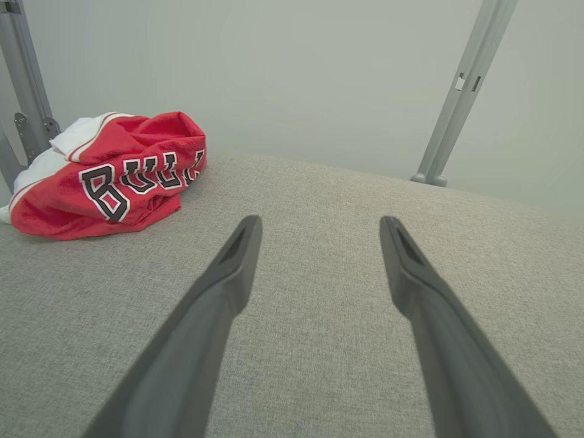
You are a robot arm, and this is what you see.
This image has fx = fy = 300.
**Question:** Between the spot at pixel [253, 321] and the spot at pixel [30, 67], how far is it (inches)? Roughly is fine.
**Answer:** 30 inches.

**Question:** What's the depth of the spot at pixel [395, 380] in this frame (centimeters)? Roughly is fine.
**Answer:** 19 centimeters.

